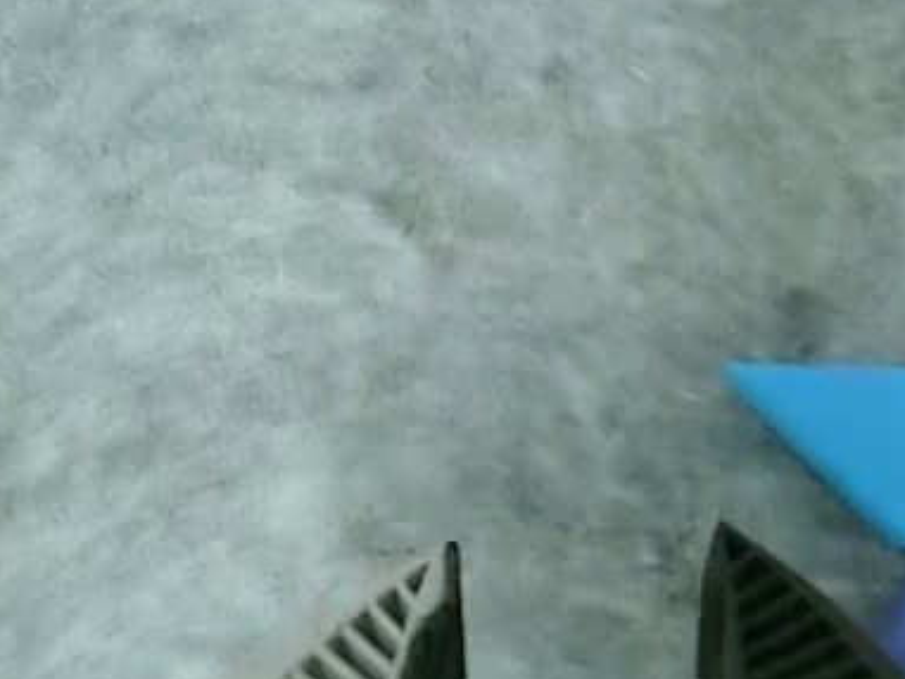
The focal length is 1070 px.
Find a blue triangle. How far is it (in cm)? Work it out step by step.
Pixel: (901, 440)
Endpoints: (892, 539), (898, 366)
Size in the image = √((898 - 892)² + (539 - 366)²) = 173 px
True size ≈ 2.4 cm
Distance = focal length · true size / size in the image = 1070 · 2.4 / 173 = 14.8 cm
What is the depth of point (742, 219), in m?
0.160
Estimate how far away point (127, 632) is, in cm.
15.0
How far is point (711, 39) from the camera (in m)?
0.165
